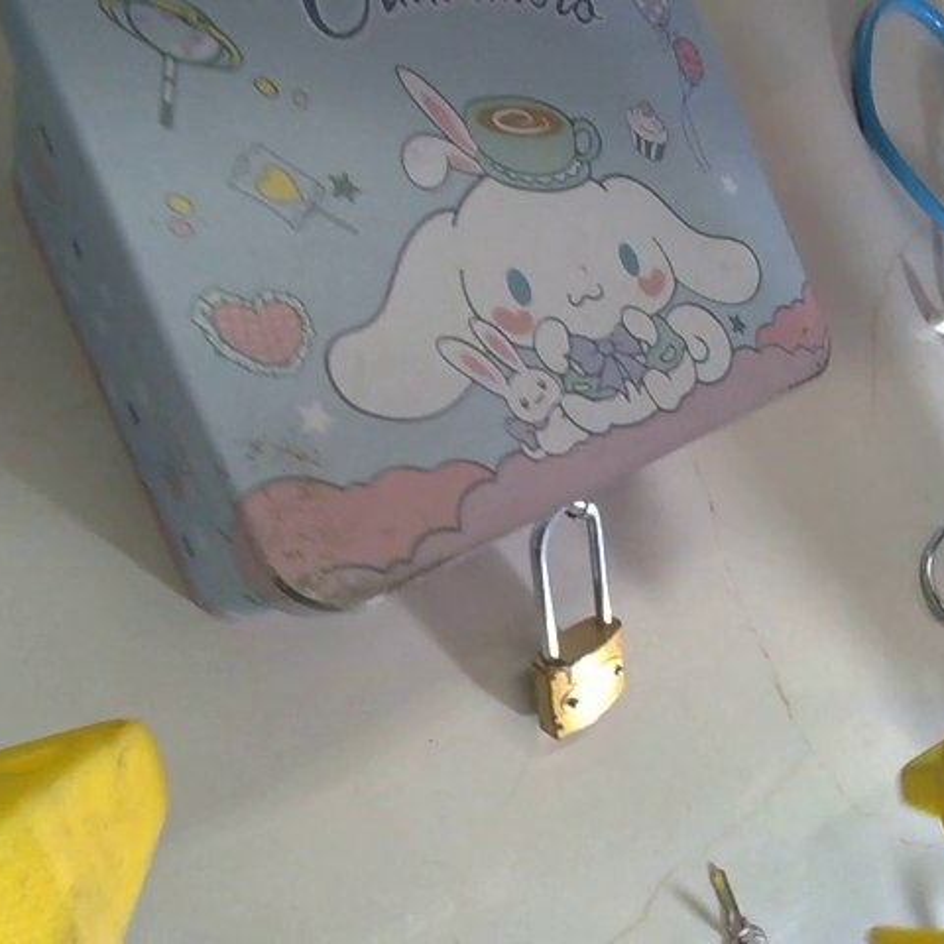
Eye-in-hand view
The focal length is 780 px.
Range to the padlock at (575, 679)?
Around 8.5 inches.
What left-right shift would put the TCP in line with the padlock at (575, 679)?
Around 0.3 inches right.
